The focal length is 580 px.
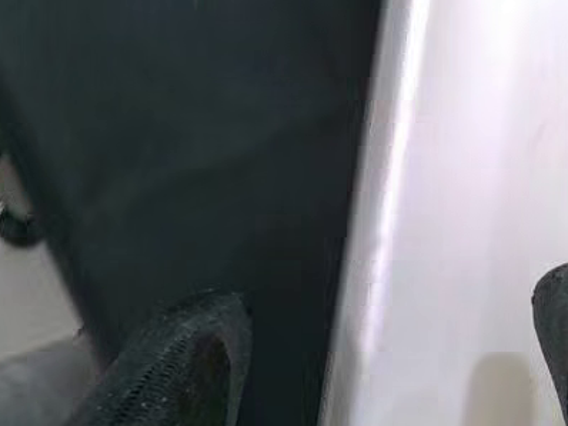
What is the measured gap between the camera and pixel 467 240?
133 millimetres

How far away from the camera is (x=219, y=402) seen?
84mm

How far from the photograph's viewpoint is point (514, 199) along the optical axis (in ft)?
0.450

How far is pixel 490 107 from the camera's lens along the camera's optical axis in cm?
13.9

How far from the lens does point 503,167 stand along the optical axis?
139mm

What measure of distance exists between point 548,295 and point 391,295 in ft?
0.142

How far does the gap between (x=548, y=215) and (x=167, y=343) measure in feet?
0.329

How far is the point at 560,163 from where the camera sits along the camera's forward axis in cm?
14.0

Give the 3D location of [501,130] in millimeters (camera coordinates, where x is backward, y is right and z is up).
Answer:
(-139, 54, 20)

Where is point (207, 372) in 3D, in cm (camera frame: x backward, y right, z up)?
(-8.1, -1.0, -2.2)

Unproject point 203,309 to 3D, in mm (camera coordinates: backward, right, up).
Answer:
(-88, -12, -14)

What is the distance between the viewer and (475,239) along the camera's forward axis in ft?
0.438

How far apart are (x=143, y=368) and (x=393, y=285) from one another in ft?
0.226

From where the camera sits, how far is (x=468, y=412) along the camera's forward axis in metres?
0.129

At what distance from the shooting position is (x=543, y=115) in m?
0.141
